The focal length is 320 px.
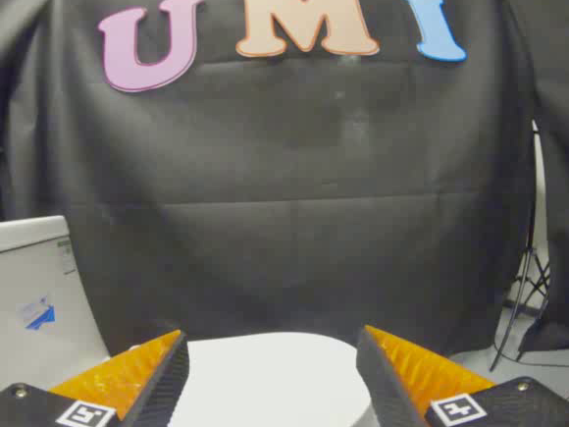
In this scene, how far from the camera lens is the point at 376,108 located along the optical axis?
28.69 inches

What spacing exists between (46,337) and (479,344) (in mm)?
1146

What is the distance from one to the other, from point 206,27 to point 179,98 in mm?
239

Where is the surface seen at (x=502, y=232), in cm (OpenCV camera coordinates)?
(62.1, 6.0, 76.5)

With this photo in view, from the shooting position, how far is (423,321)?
2.542ft

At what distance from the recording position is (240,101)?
729mm

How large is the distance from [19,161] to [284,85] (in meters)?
0.722

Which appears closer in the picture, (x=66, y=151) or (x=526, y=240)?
(x=66, y=151)

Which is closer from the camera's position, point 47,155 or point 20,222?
point 20,222

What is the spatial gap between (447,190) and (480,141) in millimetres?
189

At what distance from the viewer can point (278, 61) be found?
0.715 m

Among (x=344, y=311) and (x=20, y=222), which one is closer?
(x=20, y=222)

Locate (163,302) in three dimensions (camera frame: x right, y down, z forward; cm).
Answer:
(-32.0, 27.2, 78.2)

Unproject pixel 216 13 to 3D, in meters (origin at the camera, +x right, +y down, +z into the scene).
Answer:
(-0.177, -0.612, 0.687)

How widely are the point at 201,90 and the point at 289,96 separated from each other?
8.65 inches

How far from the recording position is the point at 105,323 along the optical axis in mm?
797

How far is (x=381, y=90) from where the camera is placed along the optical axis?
2.379ft

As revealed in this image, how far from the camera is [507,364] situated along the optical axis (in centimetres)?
75.3

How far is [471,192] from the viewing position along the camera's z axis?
2.429ft

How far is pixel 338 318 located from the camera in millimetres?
764

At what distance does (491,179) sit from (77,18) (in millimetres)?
1368
